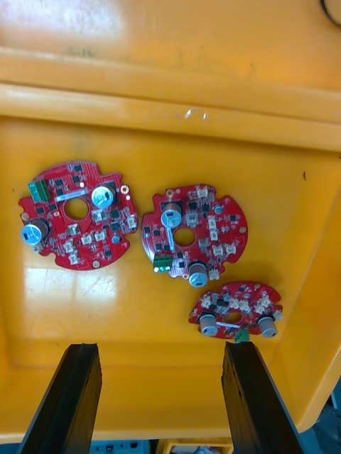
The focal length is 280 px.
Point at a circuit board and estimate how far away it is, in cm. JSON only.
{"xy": [111, 210], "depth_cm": 22.7}
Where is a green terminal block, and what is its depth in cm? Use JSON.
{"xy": [39, 191], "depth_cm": 21.1}
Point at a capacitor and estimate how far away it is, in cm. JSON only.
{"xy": [198, 274], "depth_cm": 24.2}
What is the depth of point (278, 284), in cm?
28.6
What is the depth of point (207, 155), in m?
0.222
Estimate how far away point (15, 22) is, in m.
0.177
